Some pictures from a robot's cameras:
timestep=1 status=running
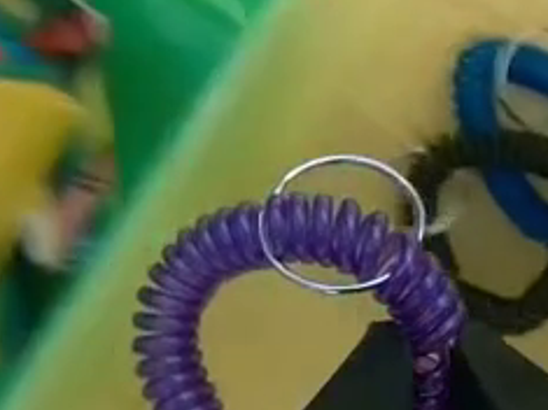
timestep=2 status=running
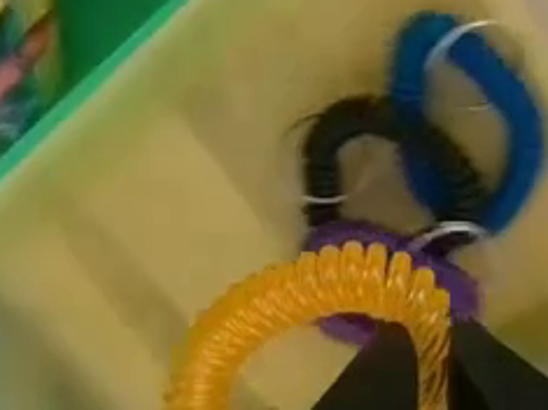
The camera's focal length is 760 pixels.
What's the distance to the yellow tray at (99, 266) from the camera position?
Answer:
25.3 cm
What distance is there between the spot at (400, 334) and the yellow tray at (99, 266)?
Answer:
16.9 cm
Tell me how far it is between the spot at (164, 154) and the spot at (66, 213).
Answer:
4.1 cm
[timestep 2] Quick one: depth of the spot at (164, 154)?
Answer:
22.8 cm
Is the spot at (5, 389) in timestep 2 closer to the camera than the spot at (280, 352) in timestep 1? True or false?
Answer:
false
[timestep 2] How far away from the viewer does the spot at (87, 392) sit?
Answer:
26.7 cm
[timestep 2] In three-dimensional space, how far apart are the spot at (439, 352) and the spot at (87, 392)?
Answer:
19.1 cm
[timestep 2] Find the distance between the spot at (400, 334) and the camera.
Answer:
10.0 cm
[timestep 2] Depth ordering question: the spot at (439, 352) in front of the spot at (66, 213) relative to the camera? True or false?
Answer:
true
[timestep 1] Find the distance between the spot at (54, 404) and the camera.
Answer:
16.7 cm
